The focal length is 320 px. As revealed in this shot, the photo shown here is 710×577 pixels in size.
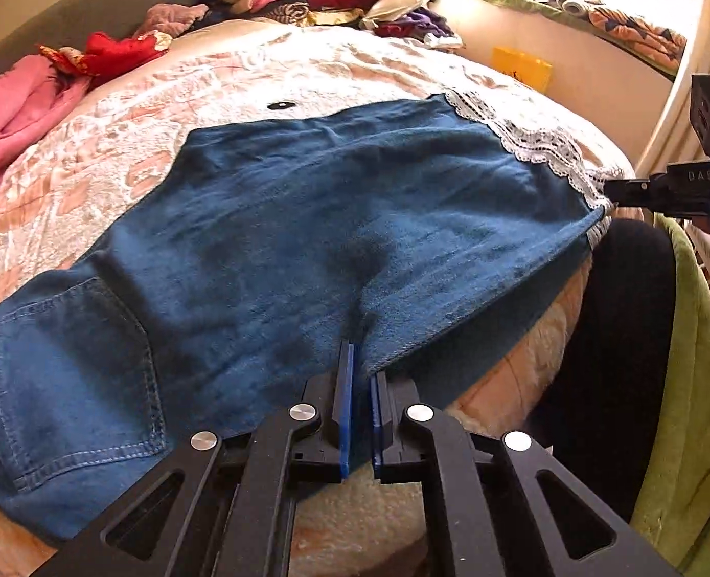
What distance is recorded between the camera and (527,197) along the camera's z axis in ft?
0.642

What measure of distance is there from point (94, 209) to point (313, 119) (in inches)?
8.09

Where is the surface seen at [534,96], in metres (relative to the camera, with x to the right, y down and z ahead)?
(0.280, -0.294, 0.362)

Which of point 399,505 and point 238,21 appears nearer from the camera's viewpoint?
point 399,505

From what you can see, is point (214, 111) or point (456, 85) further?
point (456, 85)

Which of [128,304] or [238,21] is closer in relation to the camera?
[128,304]

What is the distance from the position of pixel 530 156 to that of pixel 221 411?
0.924 ft

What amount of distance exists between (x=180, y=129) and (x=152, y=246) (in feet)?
0.650

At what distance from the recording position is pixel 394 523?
127 mm

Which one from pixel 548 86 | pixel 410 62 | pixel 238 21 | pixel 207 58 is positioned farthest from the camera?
pixel 548 86

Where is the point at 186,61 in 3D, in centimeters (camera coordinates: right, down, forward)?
(-34.8, -46.0, 45.1)

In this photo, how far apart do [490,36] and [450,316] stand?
1.866m

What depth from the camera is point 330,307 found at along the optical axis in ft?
0.489

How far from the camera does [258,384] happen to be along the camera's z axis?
0.127 meters

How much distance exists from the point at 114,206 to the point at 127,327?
139 mm

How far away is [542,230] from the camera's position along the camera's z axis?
17.9 centimetres

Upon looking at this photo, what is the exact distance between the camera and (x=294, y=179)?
17.9 centimetres

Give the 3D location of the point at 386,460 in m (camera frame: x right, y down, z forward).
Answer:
(0.008, 0.041, 0.067)

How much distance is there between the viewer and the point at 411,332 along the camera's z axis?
125 millimetres

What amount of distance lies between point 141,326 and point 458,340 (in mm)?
156

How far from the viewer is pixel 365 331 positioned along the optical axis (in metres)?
0.137

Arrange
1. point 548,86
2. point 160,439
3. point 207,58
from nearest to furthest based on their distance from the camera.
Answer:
1. point 160,439
2. point 207,58
3. point 548,86

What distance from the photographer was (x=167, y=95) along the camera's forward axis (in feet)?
1.117
